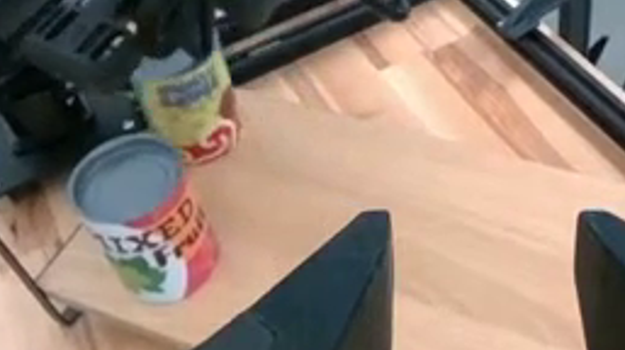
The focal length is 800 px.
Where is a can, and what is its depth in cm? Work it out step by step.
Pixel: (130, 195)
Endpoints: (108, 141), (185, 296)
Size in the image = sqrt((185 - 108)^2 + (296 - 141)^2) = 173 px
True size: about 10.3 cm
Distance from the camera = focal length * true size / size in the image = 800 * 10.3 / 173 = 47.6 cm
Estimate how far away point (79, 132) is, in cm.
61.8
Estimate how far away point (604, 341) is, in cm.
9.6
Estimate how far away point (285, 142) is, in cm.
57.0
